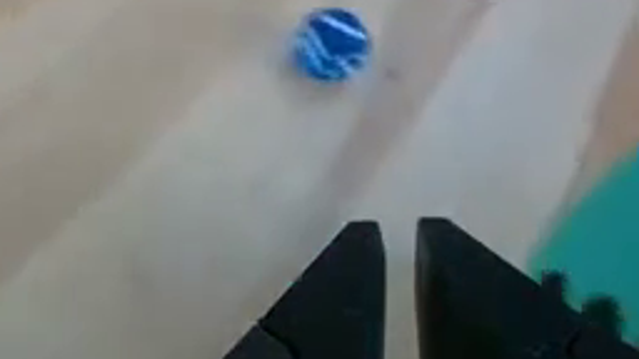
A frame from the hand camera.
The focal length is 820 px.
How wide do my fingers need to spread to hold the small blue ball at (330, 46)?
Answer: ~21 mm
